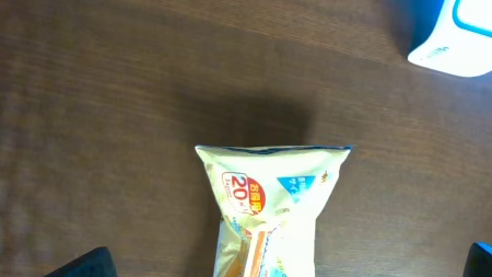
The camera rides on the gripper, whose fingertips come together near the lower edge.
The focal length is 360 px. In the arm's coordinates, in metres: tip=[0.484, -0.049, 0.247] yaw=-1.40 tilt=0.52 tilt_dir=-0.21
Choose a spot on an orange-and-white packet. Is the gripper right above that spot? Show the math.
Orange-and-white packet: pixel (273, 182)
Where the gripper would land: (246, 194)
Gap right in the picture ≈ 0.018 m
Gap up in the picture ≈ 0.009 m
Picture right, in the arm's axes = (cos(yaw), sin(yaw)) = (cos(-1.40), sin(-1.40)) = (0.170, -0.985)
Picture up, in the arm's axes = (-sin(yaw), cos(yaw)) = (0.985, 0.170)
Move = gap right × picture right + gap up × picture up = 0.018 × (0.170, -0.985) + 0.009 × (0.985, 0.170) = (0.012, -0.016) m
New position = tip + move = (0.484, -0.049) + (0.012, -0.016) = (0.496, -0.065) m
Distance to move = √(0.012² + (-0.016)²) = 0.02000 m
Lined up (within 0.02 m)? 0.02000 ≥ 0.02, so no
